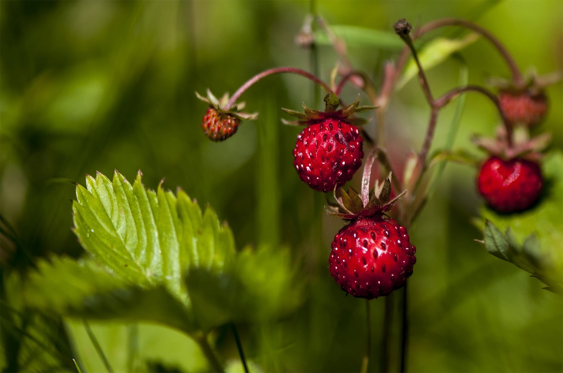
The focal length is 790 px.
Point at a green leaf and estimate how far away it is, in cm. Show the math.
Pixel: (160, 264)
Edges: (41, 262), (293, 284)
Span in pixels = √((293 − 41)² + (284 − 262)²) = 253 px
Physical span ≈ 3.5 cm
Distance = focal length × physical span / span in pixels = 790 × 3.5 / 253 = 10.9 cm
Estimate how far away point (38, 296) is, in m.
0.11
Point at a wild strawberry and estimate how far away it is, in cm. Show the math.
Pixel: (370, 242)
Edges: (372, 152), (374, 296)
Span in pixels = √((374 − 372)² + (296 − 152)²) = 144 px
Physical span ≈ 2.0 cm
Distance = focal length × physical span / span in pixels = 790 × 2.0 / 144 = 11.0 cm
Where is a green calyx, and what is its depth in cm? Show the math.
Pixel: (329, 112)
Edges: (281, 120), (376, 107)
Span in pixels = √((376 − 281)² + (120 − 107)²) = 96 px
Physical span ≈ 1.4 cm
Distance = focal length × physical span / span in pixels = 790 × 1.4 / 96 = 11.5 cm
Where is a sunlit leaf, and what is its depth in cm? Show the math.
Pixel: (148, 233)
Edges: (72, 205), (231, 259)
Span in pixels = √((231 − 72)² + (259 − 205)²) = 168 px
Physical span ≈ 2.4 cm
Distance = focal length × physical span / span in pixels = 790 × 2.4 / 168 = 11.3 cm
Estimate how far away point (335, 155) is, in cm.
11.1
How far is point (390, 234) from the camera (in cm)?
10.8
